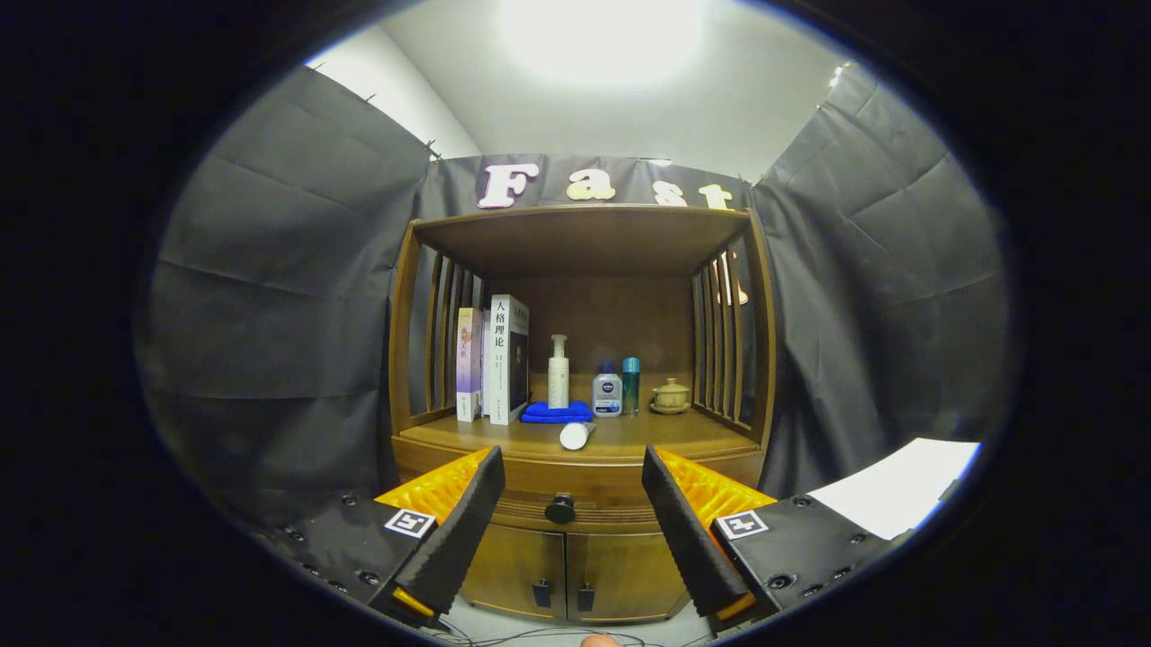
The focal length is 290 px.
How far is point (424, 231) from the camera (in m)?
0.44
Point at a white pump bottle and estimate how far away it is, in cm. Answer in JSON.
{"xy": [557, 362], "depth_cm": 60.7}
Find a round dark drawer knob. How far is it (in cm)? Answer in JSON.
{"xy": [561, 509], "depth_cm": 30.4}
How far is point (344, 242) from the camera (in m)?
0.78
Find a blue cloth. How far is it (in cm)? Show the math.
Pixel: (537, 414)
Edges: (522, 413), (591, 411)
Apparent size = sqrt((591 - 522)**2 + (413 - 411)**2) = 69 px
True size ~ 13.1 cm
Depth = focal length * true size / apparent size = 290 * 13.1 / 69 = 55.1 cm
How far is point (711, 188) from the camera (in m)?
1.30
